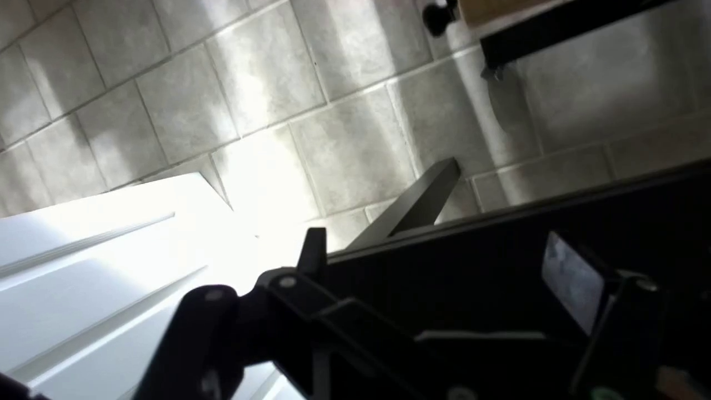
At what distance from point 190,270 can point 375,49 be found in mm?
703

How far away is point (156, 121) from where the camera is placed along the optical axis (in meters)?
1.283

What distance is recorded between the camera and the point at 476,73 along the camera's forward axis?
3.147ft

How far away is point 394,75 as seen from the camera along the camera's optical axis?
101.8 cm

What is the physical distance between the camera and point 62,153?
144.7cm

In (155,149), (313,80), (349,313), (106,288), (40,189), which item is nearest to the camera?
(349,313)

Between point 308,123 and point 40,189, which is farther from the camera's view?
point 40,189

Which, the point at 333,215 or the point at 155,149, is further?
the point at 155,149

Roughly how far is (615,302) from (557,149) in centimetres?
94.7

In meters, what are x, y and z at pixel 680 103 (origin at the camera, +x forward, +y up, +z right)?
(0.856, 0.206, 0.675)

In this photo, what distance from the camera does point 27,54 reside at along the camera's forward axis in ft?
4.532

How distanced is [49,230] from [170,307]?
272 millimetres

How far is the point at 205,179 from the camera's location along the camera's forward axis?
1.266m

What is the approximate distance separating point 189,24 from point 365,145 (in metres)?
0.619

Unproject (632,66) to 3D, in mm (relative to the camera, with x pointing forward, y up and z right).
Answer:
(865, 287, 581)

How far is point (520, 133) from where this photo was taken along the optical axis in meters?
0.963

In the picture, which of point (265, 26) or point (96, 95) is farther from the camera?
point (96, 95)

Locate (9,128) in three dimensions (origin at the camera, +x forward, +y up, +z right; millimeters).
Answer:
(1501, 271, -1281)

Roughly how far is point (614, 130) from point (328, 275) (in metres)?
0.826

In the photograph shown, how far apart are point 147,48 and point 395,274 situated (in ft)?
3.991

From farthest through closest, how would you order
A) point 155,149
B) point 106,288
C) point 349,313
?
point 155,149, point 106,288, point 349,313

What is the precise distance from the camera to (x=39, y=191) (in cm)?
153.6

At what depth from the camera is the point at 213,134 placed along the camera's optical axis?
122.7 centimetres
